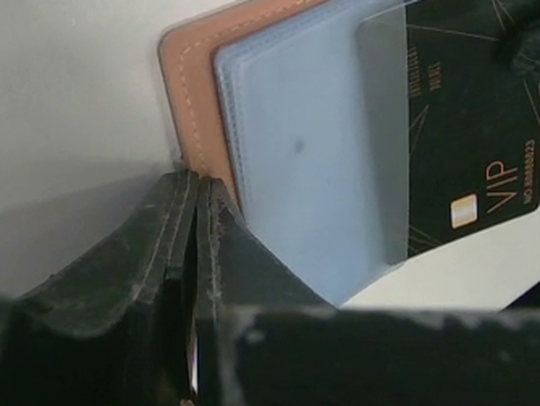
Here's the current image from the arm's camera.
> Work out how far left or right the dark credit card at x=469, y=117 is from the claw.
75mm to the right
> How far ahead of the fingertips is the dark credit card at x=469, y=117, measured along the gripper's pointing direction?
30mm
